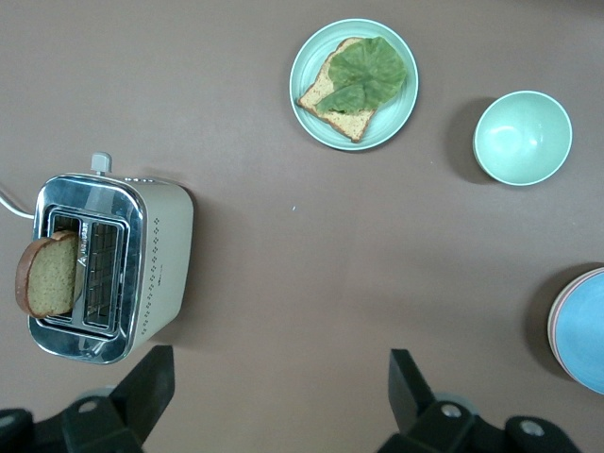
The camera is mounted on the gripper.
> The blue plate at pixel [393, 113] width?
20.0 cm
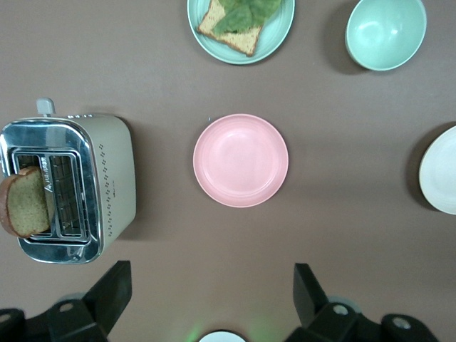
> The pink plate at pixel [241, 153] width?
20.0 cm
